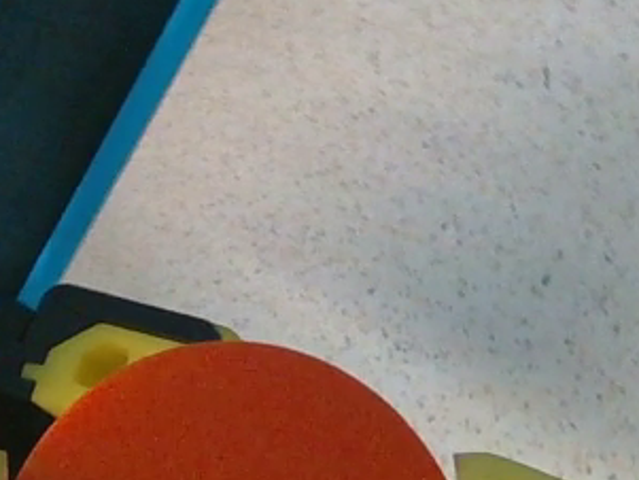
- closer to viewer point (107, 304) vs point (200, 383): point (200, 383)
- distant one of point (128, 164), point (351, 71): point (128, 164)
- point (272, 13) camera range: 0.598m
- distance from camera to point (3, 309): 0.176m
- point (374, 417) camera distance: 0.079m
